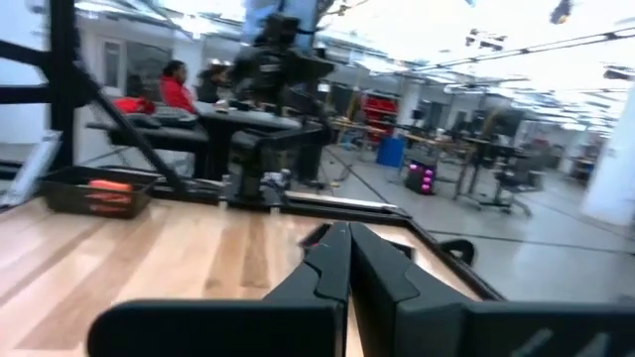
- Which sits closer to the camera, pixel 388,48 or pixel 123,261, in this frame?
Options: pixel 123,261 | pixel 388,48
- pixel 123,261
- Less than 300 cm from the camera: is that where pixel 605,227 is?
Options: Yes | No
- No
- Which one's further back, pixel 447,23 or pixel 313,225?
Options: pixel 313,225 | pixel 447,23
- pixel 447,23
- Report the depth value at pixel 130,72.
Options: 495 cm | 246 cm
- 495 cm
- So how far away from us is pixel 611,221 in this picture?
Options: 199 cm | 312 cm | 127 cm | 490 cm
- 490 cm
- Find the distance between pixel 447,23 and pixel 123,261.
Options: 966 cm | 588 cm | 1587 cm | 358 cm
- 588 cm
